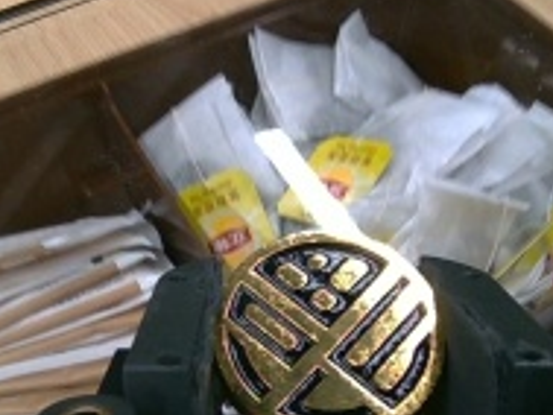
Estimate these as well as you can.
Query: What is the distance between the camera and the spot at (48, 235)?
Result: 18.9 cm
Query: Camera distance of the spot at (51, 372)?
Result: 14.9 cm
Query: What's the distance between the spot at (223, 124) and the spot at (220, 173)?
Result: 1.7 cm
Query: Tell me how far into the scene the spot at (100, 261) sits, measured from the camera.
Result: 17.7 cm
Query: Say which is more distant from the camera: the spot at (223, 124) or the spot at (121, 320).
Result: the spot at (223, 124)
